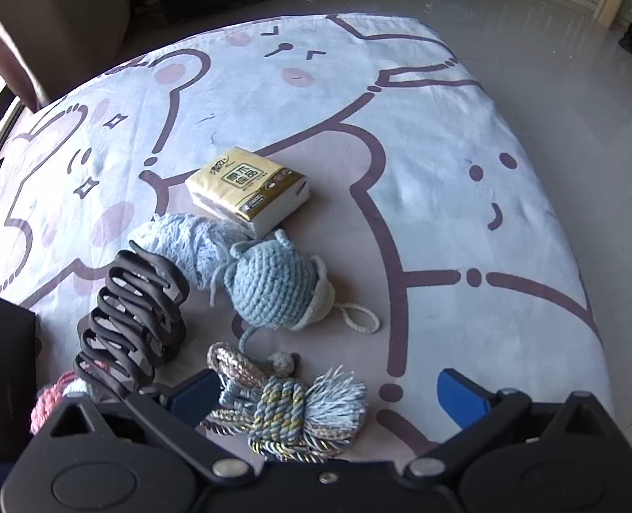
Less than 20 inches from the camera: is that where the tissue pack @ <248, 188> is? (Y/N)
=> Y
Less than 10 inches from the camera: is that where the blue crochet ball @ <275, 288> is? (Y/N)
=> Y
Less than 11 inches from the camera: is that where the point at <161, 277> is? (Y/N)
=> Y
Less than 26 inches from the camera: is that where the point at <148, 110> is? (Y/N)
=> Y
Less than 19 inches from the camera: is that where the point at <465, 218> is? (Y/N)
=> Y
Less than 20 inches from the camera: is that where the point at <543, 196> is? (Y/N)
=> Y
